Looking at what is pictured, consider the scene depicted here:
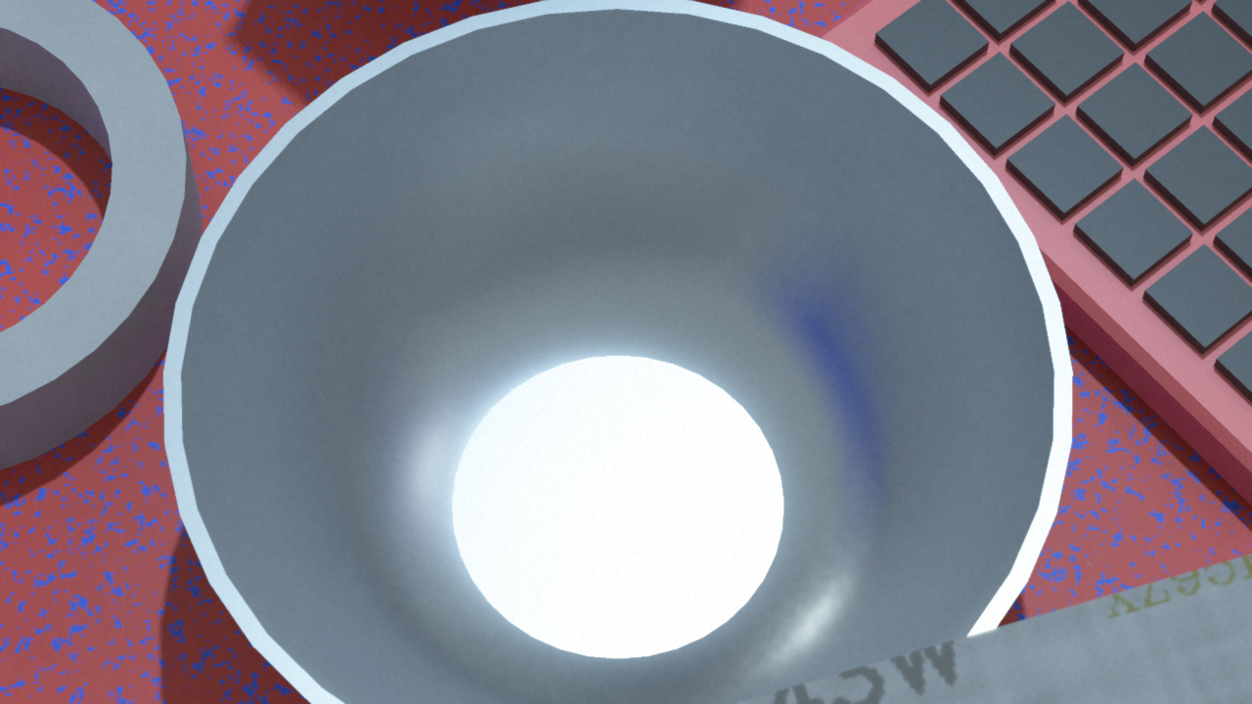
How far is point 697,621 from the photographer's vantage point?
0.519 metres

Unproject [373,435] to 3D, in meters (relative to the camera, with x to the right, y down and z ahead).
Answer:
(-0.047, 0.016, 0.529)

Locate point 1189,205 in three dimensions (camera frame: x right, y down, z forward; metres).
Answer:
(0.109, -0.028, 0.545)

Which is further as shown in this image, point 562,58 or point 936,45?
point 936,45

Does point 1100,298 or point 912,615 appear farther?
point 1100,298

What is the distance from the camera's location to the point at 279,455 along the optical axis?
51.1cm

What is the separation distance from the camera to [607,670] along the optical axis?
514mm

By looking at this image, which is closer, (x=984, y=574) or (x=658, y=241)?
(x=984, y=574)

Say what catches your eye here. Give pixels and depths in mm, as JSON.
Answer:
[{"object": "bowl", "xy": [613, 370], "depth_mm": 543}]

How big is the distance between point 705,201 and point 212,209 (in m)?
0.100

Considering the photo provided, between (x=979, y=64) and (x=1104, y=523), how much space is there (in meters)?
0.097

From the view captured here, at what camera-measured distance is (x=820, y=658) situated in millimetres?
506

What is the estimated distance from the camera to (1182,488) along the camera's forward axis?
53.6 centimetres

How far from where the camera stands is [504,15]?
51.6 cm

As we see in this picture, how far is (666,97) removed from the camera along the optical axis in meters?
0.531

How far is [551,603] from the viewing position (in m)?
0.521

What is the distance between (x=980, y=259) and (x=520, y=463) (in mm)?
95

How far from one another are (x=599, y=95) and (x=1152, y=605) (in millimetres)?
260
